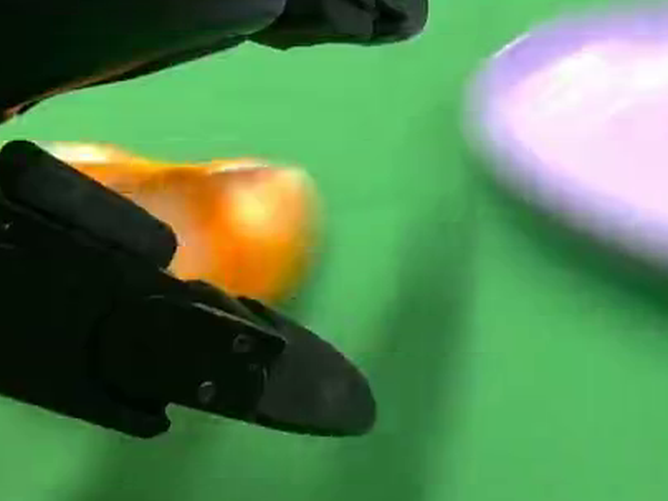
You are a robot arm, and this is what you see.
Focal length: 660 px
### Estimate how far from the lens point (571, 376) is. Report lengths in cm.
about 18.1 centimetres

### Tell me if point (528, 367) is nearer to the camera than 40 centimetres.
yep

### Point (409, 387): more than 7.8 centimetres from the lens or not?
yep

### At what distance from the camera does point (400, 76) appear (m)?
about 0.314 metres

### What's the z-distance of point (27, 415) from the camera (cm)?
about 17.3 centimetres

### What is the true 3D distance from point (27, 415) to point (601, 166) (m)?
about 0.213 metres

